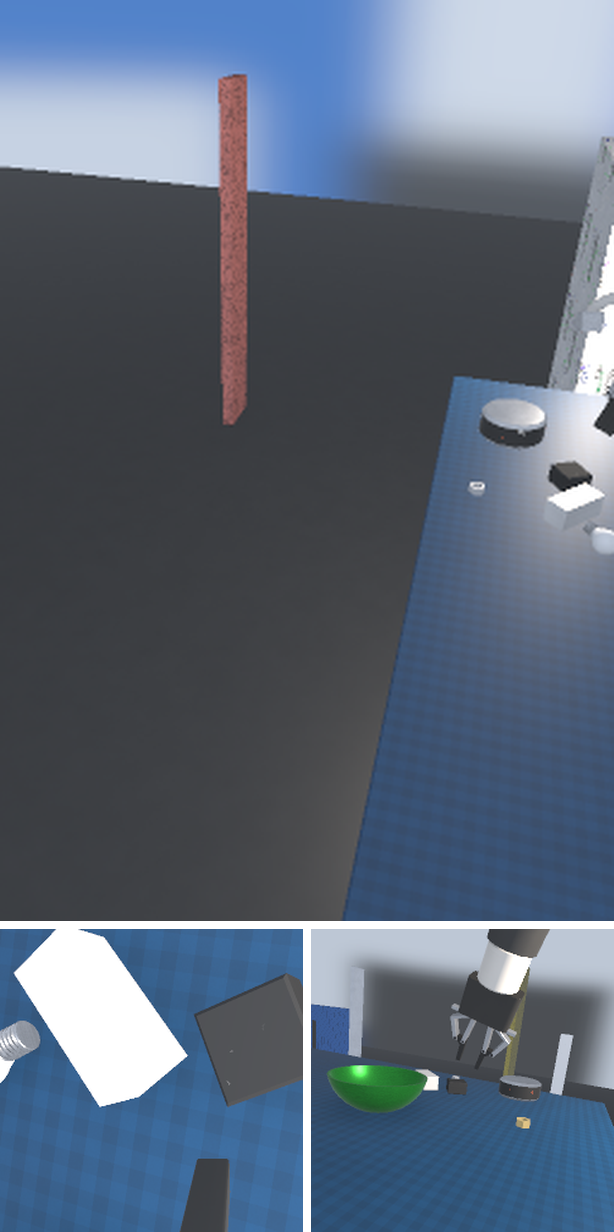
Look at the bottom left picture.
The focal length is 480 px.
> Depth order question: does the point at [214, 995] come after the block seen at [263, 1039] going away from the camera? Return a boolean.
true
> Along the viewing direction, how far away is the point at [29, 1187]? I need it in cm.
23.9
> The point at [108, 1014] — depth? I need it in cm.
17.8
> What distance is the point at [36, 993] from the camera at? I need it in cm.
19.3
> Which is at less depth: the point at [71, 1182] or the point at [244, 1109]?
point at [244, 1109]
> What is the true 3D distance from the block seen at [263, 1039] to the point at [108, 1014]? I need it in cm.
5.8
